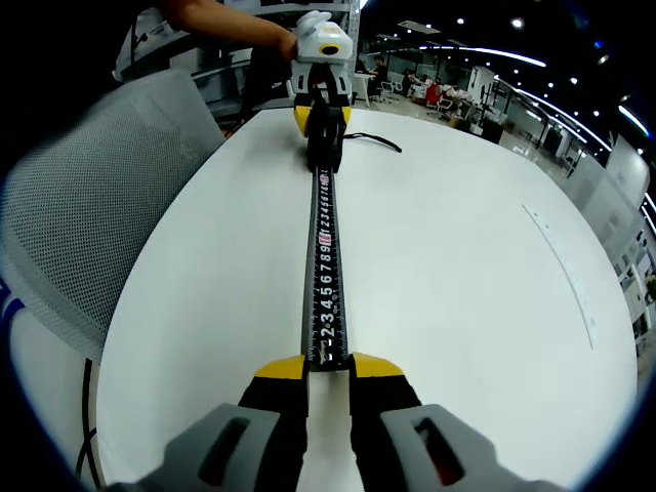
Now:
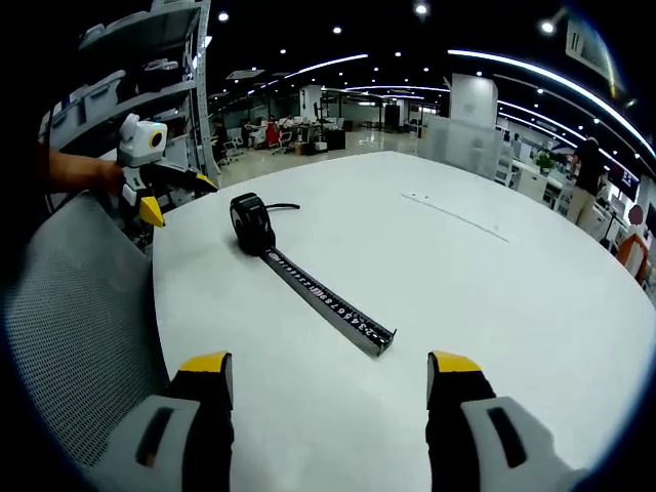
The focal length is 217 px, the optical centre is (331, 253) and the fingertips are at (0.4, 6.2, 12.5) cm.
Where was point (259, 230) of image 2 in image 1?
[324, 143]
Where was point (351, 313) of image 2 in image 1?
[333, 290]
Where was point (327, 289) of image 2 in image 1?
[338, 244]
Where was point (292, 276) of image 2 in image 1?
[319, 207]
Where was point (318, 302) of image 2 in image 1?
[312, 251]
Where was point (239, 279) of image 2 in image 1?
[274, 186]
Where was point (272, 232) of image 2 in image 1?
[340, 154]
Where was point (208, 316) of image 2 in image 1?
[216, 206]
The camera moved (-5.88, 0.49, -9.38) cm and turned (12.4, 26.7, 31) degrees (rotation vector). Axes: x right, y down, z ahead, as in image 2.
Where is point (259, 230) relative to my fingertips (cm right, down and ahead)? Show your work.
In image 1: (324, 143)
Lens distortion: small
Without the rotation = (324, 143) rotated by (-12.4, -26.7, -31) degrees = (170, 230)
Shift in x = 170 - 259 = -89 px
Pixels from centre = 170 - 331 = -161 px
Depth = (focal length * move right - pixels from centre * move ahead) / shift = (217 * (-5.88) - (-161) * (-9.38)) / (-89) = (-1275.96 - 1510.18) / (-89) = -2786.14 / (-89) = 31.3 cm
Right of the camera ≈ -10.8 cm
Down from the camera ≈ -3.5 cm
From the fingertips = (right, down, depth) - fingertips = (-10.8, -3.5, 31.3) - (0.4, 6.2, 12.5) = (-11.2, -9.7, 18.8) cm
Would the fingertips close on that exact spot? no
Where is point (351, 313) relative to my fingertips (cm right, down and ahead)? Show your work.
In image 1: (333, 290)
Lens distortion: small
Without the rotation = (333, 290) rotated by (-12.4, -26.7, -31) degrees = (264, 367)
Shift in x = 264 - 351 = -87 px
Pixels from centre = 264 - 331 = -67 px
Depth = (focal length * move right - pixels from centre * move ahead) / shift = (217 * (-5.88) - (-67) * (-9.38)) / (-87) = (-1275.96 - 628.46) / (-87) = -1904.42 / (-87) = 21.9 cm
Right of the camera = (x - centre x) * depth / focal length = (351 - 331) * 21.9 / 217 = 2.0 cm
Down from the camera = (y - centre y) * depth / focal length = (313 - 253) * 21.9 / 217 = 6.1 cm
From the fingertips = (right, down, depth) - fingertips = (2.0, 6.1, 21.9) - (0.4, 6.2, 12.5) = (1.6, -0.1, 9.4) cm
Would the fingertips close on that exact spot? no
